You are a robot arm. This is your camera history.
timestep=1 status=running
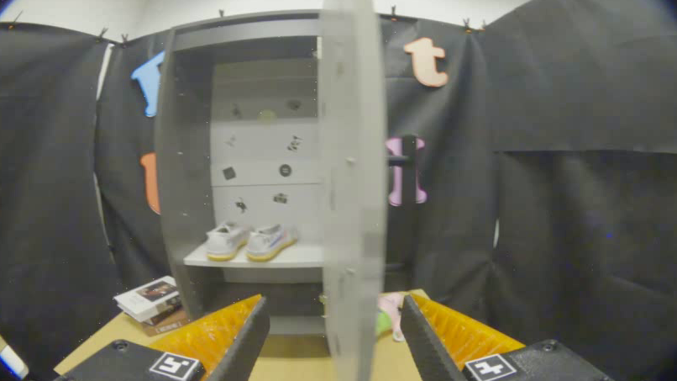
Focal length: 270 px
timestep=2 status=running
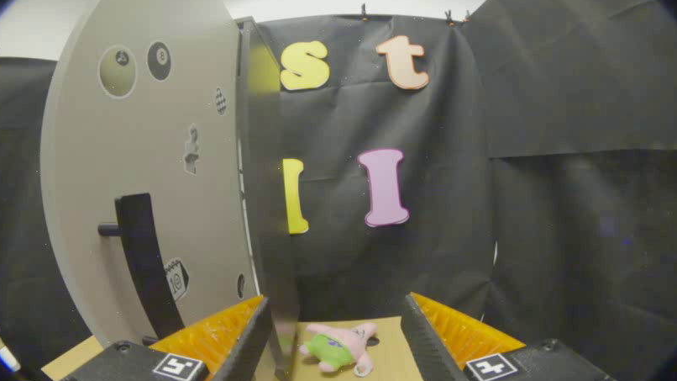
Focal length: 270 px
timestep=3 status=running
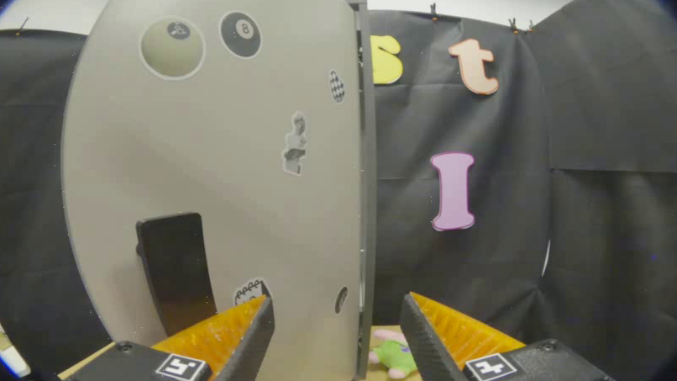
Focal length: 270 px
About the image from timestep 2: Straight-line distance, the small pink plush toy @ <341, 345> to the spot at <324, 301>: 36.6 centimetres.
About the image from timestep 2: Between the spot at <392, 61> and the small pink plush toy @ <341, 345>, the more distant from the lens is the spot at <392, 61>.
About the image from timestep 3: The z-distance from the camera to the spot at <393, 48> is 81.3 centimetres.
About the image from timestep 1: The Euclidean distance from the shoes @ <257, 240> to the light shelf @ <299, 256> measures 10.5 centimetres.
